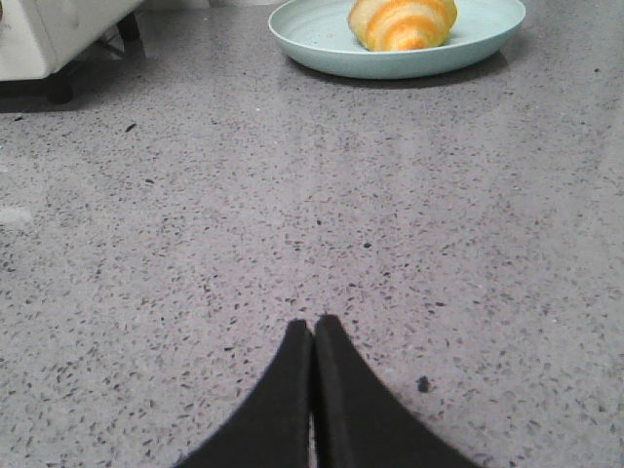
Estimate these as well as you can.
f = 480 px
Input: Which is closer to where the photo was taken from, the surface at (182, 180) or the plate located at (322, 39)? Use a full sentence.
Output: Between the surface at (182, 180) and the plate located at (322, 39), the one more in the foreground is the surface at (182, 180).
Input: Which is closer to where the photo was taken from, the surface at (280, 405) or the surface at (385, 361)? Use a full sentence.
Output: Between the surface at (280, 405) and the surface at (385, 361), the one more in the foreground is the surface at (280, 405).
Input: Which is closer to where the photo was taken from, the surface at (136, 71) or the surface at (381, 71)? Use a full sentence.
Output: Between the surface at (136, 71) and the surface at (381, 71), the one more in the foreground is the surface at (381, 71).
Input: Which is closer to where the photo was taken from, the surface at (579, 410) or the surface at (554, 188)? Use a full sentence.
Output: Between the surface at (579, 410) and the surface at (554, 188), the one more in the foreground is the surface at (579, 410).
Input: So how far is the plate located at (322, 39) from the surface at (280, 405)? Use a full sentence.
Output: Measured in 3D, the distance from the plate located at (322, 39) to the surface at (280, 405) is 39.9 centimeters.
